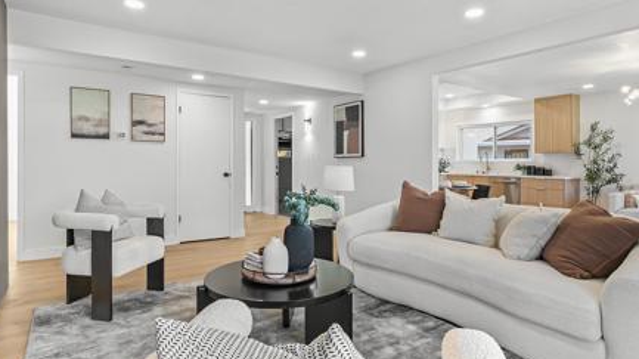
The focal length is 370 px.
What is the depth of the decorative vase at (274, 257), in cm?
218.7
